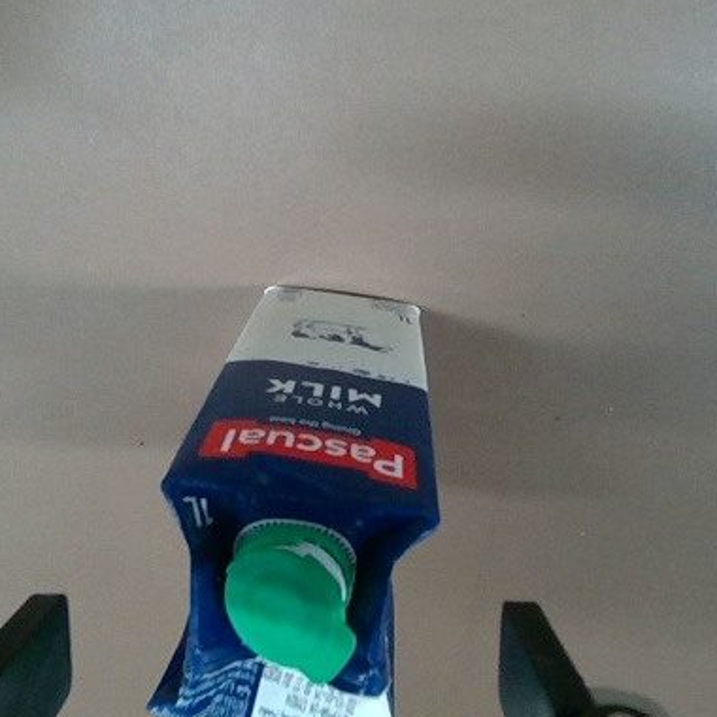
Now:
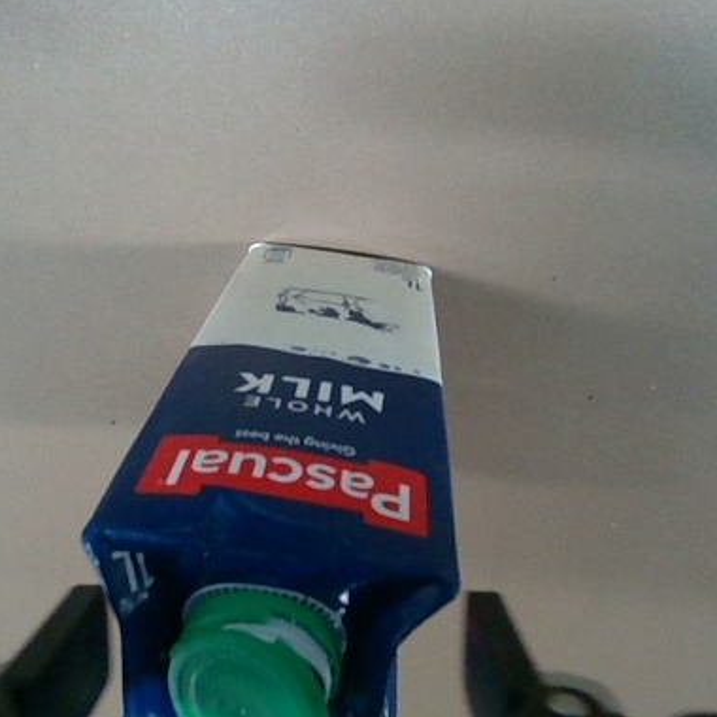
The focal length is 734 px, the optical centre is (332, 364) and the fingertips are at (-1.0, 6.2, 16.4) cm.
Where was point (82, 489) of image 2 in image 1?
[111, 505]
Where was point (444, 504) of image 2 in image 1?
[428, 468]
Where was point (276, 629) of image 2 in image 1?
[306, 549]
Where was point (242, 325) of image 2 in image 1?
[266, 346]
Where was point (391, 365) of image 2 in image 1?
[387, 376]
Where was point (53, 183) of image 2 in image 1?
[98, 235]
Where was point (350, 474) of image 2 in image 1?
[357, 446]
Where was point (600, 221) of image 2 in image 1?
[565, 267]
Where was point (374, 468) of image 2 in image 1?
[375, 443]
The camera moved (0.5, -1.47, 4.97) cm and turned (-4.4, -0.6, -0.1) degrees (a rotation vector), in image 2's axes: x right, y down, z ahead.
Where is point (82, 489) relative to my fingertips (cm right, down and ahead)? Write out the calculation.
In image 1: (111, 505)
Lens distortion: small
Corrected for the turn = (111, 505) rotated by (4.4, 0.6, 0.1) degrees = (122, 447)
Shift in y = 447 - 489 = -42 px
Pixels from centre = 447 - 364 = 83 px
Depth = (focal length × move down - pixels from centre × move ahead) / shift = (734 × (-1.47) - 83 × 4.97) / (-42) = (-1078.98 - 412.51) / (-42) = -1491.49 / (-42) = 35.5 cm
Right of the camera = (x - centre x) × depth / focal length = (82 - 332) × 35.5 / 734 = -12.1 cm
Down from the camera = (y - centre y) × depth / focal length = (489 - 364) × 35.5 / 734 = 6.0 cm
Offset = (right, down, depth) - fingertips = (-12.1, 6.0, 35.5) - (-1.0, 6.2, 16.4) = (-11.1, -0.2, 19.1) cm
Between the fingers? no
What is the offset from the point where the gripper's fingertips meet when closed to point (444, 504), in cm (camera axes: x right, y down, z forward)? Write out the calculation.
In image 1: (428, 468)
Lens distortion: small
Corrected for the turn = (428, 468) rotated by (4.4, 0.6, 0.1) degrees = (435, 411)
Shift in y = 411 - 504 = -93 px
Pixels from centre = 411 - 364 = 47 px
Depth = (focal length × move down - pixels from centre × move ahead) / shift = (734 × (-1.47) - 47 × 4.97) / (-93) = (-1078.98 - 233.59) / (-93) = -1312.57 / (-93) = 14.1 cm
Right of the camera = (x - centre x) × depth / focal length = (444 - 332) × 14.1 / 734 = 2.2 cm
Down from the camera = (y - centre y) × depth / focal length = (504 - 364) × 14.1 / 734 = 2.7 cm
Offset = (right, down, depth) - fingertips = (2.2, 2.7, 14.1) - (-1.0, 6.2, 16.4) = (3.2, -3.5, -2.3) cm
Between the fingers? no
